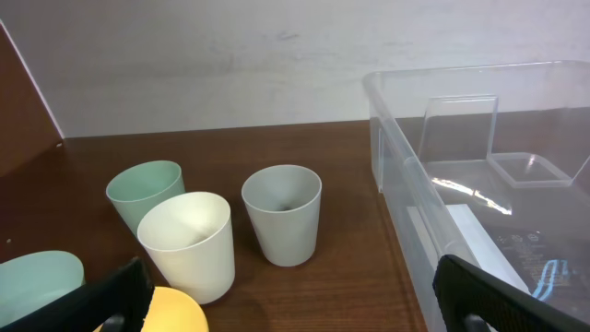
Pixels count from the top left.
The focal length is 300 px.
<question>How long is it, the white cup @ (185, 238)?</question>
<answer>approximately 0.101 m</answer>
<question>Does the white cup @ (185, 238) surpass 0.09 m in width?</question>
<answer>no</answer>
<question>Give me the direct distance from the container @ (480, 128) to the white cup @ (185, 238).</question>
<answer>approximately 0.415 m</answer>
